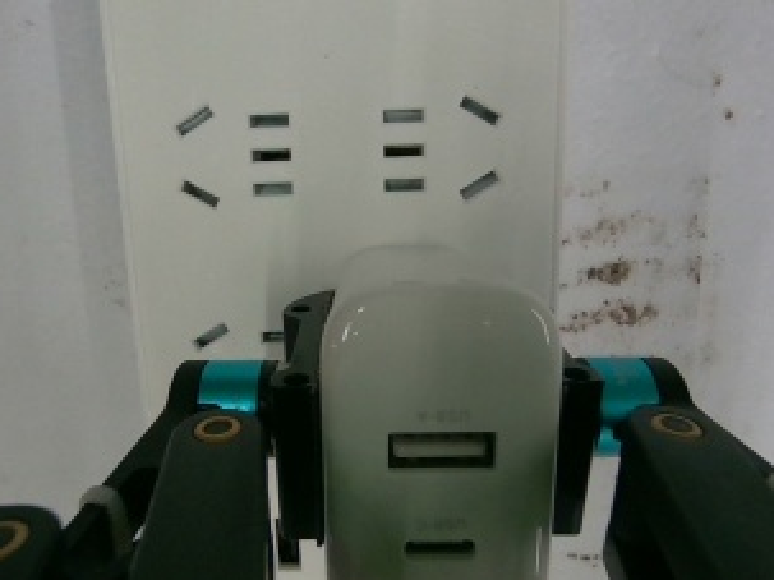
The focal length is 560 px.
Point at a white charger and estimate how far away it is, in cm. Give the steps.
Pixel: (440, 341)
Edges: (323, 430), (555, 430)
Size in pixels = 555 − 323 = 232 px
Real size ≈ 3.1 cm
Depth = focal length × real size / size in pixels = 560 × 3.1 / 232 = 7.5 cm
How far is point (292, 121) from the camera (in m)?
0.105
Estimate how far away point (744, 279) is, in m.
0.136
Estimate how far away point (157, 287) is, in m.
0.112
